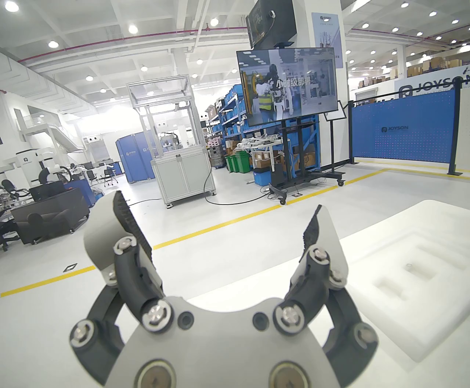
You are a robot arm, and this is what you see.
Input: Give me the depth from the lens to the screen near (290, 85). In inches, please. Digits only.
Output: 84.2
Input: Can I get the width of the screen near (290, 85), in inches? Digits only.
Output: 31.0
